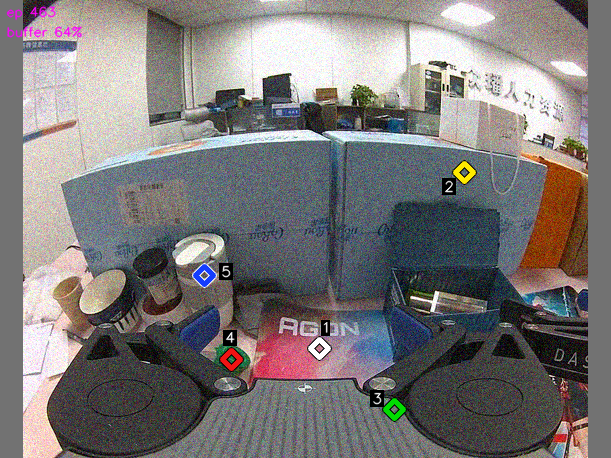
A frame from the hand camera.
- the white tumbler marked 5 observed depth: 344 mm
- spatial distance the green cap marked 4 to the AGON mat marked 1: 135 mm
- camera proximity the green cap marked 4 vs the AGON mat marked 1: the green cap
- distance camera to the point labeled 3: 51 mm
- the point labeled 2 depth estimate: 369 mm
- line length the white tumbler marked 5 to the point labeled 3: 334 mm
